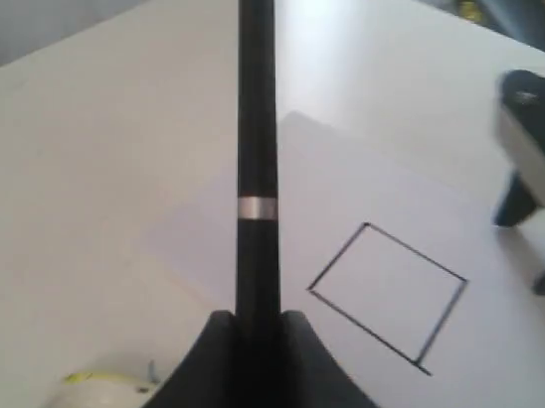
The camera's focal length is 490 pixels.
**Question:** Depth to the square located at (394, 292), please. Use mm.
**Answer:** Maybe 343 millimeters.

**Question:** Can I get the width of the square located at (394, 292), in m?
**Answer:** Best guess: 0.084 meters.

